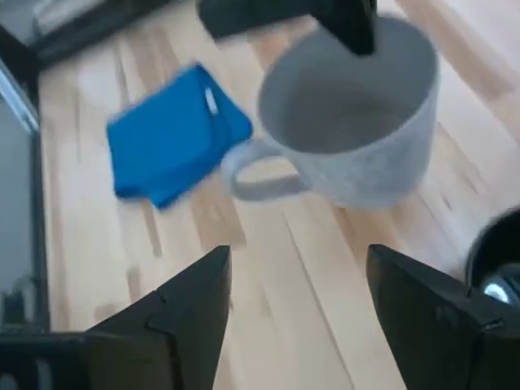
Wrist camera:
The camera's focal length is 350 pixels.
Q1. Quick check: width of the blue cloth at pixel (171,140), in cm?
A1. roughly 16.5 cm

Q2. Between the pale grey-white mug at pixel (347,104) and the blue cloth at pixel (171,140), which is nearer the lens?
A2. the pale grey-white mug

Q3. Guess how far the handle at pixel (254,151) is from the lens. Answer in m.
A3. roughly 0.207 m

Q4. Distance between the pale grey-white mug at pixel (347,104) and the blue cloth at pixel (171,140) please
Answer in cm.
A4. roughly 22.9 cm

